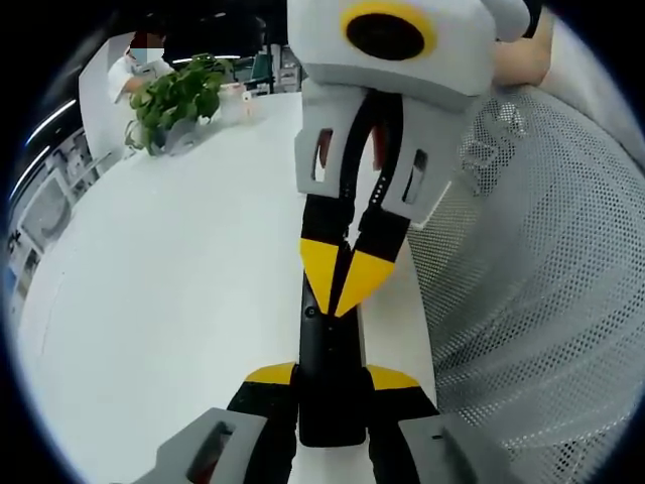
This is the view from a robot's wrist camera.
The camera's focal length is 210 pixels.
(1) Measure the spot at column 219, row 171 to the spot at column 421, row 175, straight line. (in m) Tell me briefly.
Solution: Around 0.324 meters.
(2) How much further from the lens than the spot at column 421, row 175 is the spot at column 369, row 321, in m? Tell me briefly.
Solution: Just about 0.063 meters.
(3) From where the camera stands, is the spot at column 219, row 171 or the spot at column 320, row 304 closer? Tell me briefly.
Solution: The spot at column 320, row 304, it seems.
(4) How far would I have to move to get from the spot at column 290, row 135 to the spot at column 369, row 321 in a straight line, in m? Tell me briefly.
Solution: ~0.421 meters
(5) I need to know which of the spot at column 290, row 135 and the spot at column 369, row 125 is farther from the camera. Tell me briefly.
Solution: I think the spot at column 290, row 135.
